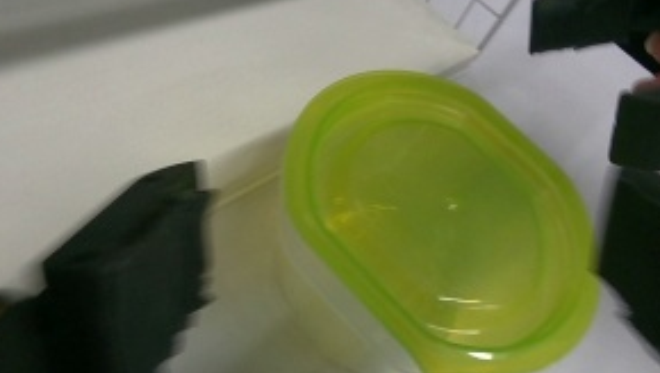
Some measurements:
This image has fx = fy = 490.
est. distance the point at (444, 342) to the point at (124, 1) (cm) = 18.9
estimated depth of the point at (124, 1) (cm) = 21.2
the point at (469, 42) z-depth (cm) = 29.9
